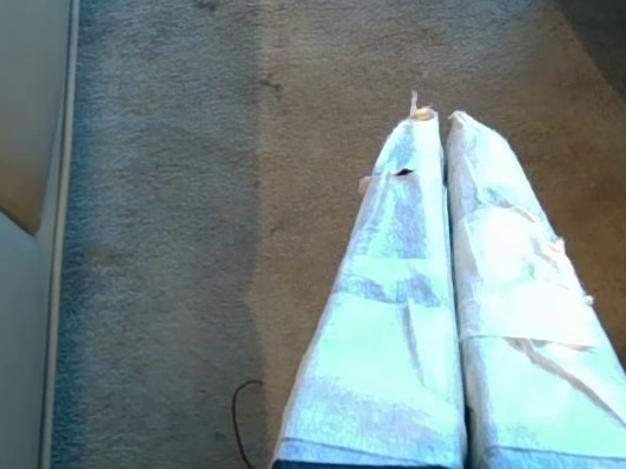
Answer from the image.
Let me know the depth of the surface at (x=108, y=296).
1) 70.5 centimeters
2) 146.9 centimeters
1
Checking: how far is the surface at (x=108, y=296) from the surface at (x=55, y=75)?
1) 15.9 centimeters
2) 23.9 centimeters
2
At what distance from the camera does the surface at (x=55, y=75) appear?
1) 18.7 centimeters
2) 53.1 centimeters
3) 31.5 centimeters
2
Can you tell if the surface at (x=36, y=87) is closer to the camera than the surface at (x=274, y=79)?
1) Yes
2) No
1
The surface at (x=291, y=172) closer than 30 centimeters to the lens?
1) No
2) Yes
1
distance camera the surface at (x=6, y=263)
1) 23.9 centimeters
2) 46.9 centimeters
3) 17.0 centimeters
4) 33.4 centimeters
2
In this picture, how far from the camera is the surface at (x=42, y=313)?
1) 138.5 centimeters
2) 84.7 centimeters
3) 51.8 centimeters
3
